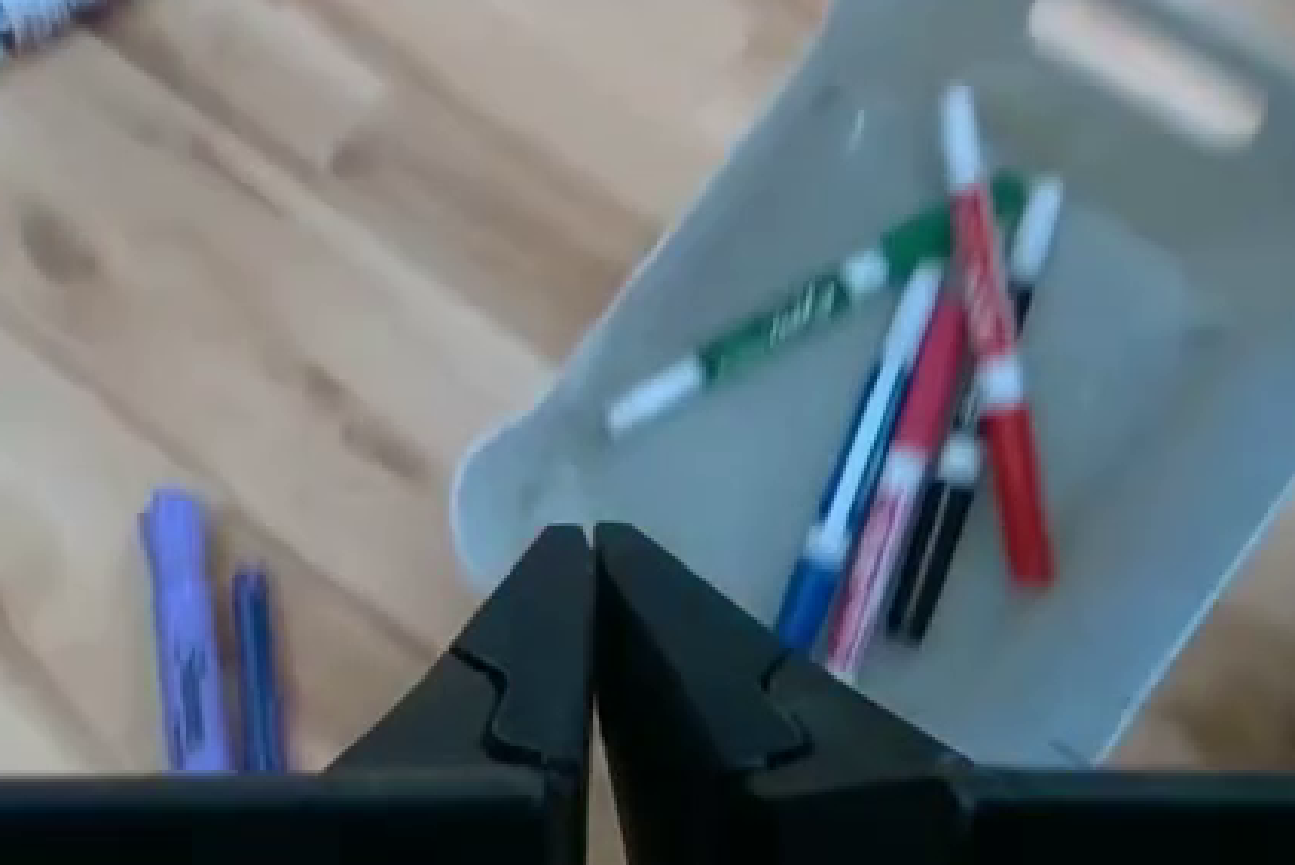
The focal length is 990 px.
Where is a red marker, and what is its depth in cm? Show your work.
Location: (978, 239)
Edge pixels: (952, 87), (1032, 585)
Apparent span = √((1032 - 952)² + (585 - 87)²) = 504 px
Real span ≈ 14.1 cm
Depth = focal length × real span / apparent span = 990 × 14.1 / 504 = 27.7 cm
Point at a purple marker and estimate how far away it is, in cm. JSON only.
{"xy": [169, 524], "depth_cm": 29.3}
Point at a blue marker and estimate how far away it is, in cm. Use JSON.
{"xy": [847, 487], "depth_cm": 27.1}
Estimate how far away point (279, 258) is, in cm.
31.8
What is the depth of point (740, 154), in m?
0.271
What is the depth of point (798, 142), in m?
0.298
